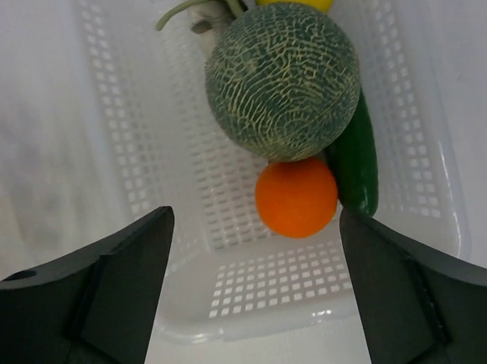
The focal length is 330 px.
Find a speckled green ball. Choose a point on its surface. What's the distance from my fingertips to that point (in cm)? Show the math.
Where the fingertips would meet: pixel (255, 215), depth ≈ 14.9 cm
Speckled green ball: pixel (282, 79), depth ≈ 20.5 cm
Forward = object depth - fingertip depth = 20.5 - 14.9 = 5.6 cm
Right of the fingertips ≈ 1.7 cm
Down from the fingertips ≈ -7.7 cm
Distance = √(forward² + right² + down²) = √(5.6² + 1.7² + (-7.7)²) = 9.7 cm
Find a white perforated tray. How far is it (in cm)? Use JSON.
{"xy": [113, 135], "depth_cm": 26.8}
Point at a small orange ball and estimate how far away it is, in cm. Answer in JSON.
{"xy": [296, 197], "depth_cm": 26.8}
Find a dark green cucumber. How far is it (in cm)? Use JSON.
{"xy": [360, 165], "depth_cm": 29.1}
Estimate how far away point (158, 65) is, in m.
0.350
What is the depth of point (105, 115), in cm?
26.5
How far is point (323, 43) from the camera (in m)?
0.208
